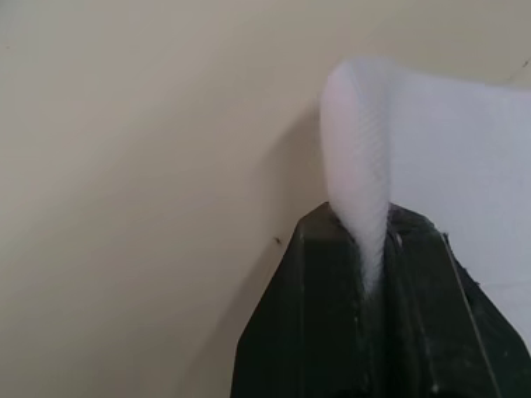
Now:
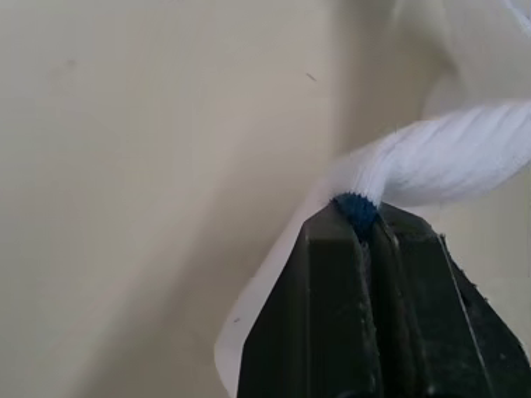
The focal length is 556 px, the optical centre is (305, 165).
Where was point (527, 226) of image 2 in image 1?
out of view
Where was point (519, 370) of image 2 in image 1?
on the gripper
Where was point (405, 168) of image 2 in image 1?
moved
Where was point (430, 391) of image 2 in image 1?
on the gripper
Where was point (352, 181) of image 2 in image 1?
moved
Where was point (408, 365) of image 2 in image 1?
on the gripper
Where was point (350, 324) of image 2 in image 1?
on the gripper
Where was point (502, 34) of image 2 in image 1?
out of view
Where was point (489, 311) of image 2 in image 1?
on the gripper
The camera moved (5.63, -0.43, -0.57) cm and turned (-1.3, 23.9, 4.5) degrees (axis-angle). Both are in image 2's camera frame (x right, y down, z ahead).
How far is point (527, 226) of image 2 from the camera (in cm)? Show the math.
Match in image 1: out of view, so can't triangulate
Estimated depth ≈ 20.4 cm
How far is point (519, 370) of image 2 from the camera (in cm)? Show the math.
Match in image 1: it moves with the camera, so can't triangulate
Estimated depth ≈ 6.1 cm
